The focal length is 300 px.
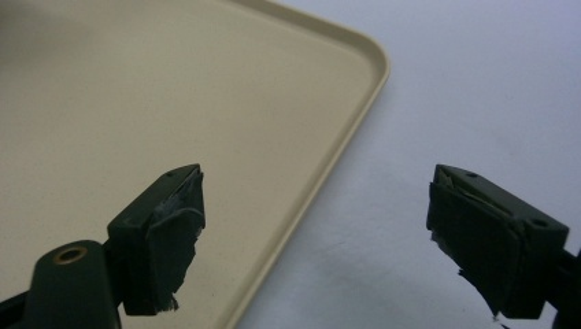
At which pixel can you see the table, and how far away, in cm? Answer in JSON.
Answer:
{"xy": [480, 82], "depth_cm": 20.7}

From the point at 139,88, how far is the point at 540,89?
10.88 inches

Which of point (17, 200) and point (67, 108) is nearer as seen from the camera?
point (17, 200)

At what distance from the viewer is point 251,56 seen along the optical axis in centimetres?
21.5

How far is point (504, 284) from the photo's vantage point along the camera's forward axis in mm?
68

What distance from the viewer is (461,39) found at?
0.747 ft

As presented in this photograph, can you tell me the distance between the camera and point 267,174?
0.560ft

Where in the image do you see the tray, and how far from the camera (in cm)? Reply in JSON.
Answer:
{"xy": [170, 103], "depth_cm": 19.6}

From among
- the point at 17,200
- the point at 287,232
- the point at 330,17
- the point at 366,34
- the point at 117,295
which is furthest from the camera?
the point at 330,17

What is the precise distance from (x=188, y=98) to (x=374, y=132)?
123mm

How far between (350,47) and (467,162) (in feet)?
0.36

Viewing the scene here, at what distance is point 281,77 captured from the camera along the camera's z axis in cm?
20.5

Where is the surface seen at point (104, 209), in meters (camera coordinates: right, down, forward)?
(-0.101, 0.025, 0.162)

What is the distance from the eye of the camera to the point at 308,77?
0.672 feet

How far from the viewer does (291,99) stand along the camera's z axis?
0.644 feet

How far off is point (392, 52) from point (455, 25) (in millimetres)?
64

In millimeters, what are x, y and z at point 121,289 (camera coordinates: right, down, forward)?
(-38, 29, 67)

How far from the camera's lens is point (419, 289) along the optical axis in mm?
144
